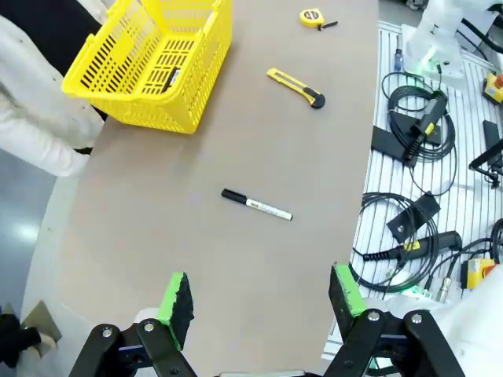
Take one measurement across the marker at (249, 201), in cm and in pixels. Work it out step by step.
Actual size ≈ 13.5 cm
Endpoints: (222, 192), (291, 217)
Size in the image = √((291 - 222)² + (217 - 192)²) = 73 px
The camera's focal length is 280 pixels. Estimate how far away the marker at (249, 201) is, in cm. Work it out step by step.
Depth = focal length · actual size / size in the image = 280 · 13.5 / 73 = 51.8 cm
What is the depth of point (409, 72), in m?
0.72
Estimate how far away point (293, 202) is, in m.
0.51
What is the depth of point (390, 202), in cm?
63.3
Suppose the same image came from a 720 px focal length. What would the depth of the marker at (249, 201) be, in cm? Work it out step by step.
Depth = focal length · actual size / size in the image = 720 · 13.5 / 73 = 133.2 cm
